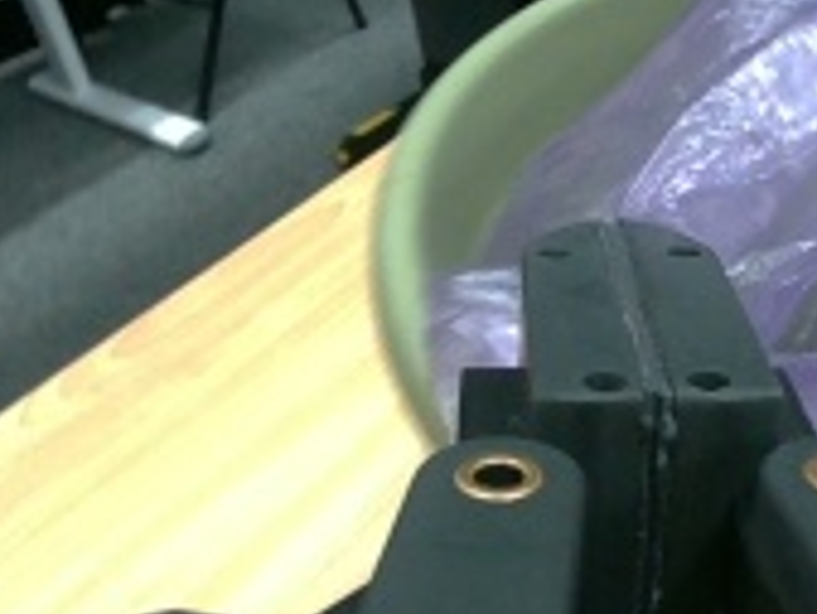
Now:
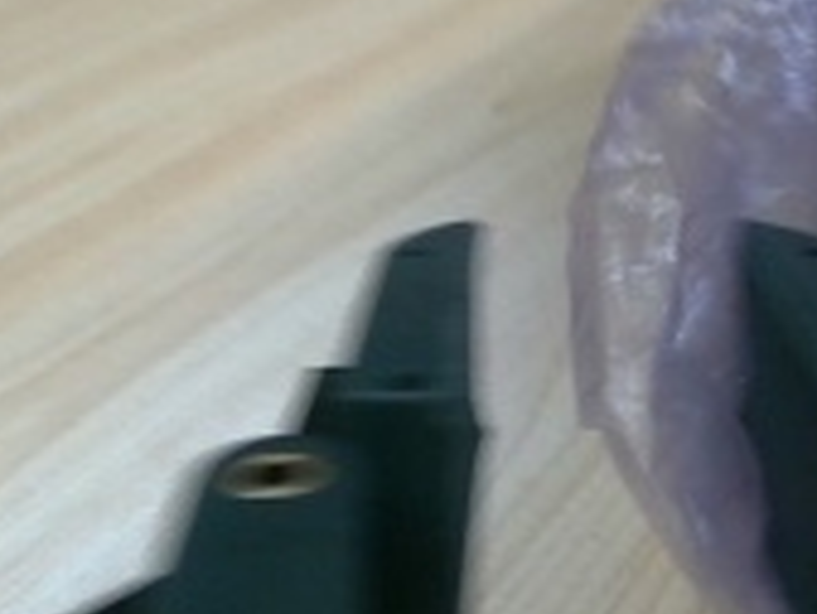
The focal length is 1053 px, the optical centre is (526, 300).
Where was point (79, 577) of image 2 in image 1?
out of view
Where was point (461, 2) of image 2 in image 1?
[395, 407]
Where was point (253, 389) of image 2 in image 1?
out of view
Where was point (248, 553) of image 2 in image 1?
on the gripper
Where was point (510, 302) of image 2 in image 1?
out of view
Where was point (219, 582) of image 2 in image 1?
on the gripper
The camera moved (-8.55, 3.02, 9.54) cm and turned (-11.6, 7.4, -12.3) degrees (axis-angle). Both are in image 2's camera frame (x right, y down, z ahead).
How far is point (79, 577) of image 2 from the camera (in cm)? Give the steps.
Same point in image 1: out of view, so can't triangulate
Depth ≈ 19.3 cm
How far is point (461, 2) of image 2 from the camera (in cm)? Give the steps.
Same point in image 1: (395, 407)
Lens distortion: small
Corrected for the turn = (395, 407) rotated by (11.6, -7.4, 12.3) degrees = (257, 148)
Shift in x = 257 − 461 = -204 px
Pixels from centre = 257 − 526 = -269 px
Depth = (focal length × move right − pixels from centre × move ahead) / shift = (1053 × (-8.55) − (-269) × 9.54) / (-204) = (-9003.15 − (-2566.26)) / (-204) = -6436.89 / (-204) = 31.6 cm
